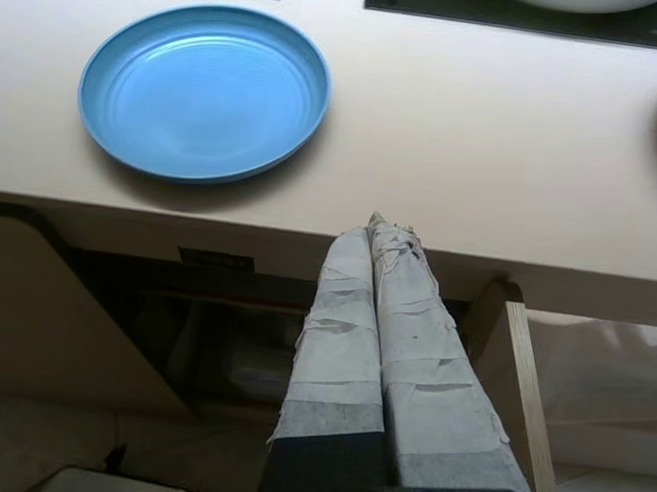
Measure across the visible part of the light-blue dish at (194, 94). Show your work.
Physical span ≈ 19.5 cm
Opposite edges: (78, 94), (328, 94)
Span in the image = 328 − 78 = 250 px
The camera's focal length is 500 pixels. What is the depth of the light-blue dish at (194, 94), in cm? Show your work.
Distance = focal length × physical span ÷ span in the image = 500 × 19.5 ÷ 250 = 39.0 cm
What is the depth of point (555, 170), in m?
0.409
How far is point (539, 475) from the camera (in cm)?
34.3
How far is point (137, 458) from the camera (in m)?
1.225
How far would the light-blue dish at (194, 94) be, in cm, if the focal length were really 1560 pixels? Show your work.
Distance = focal length × physical span ÷ span in the image = 1560 × 19.5 ÷ 250 = 121.7 cm
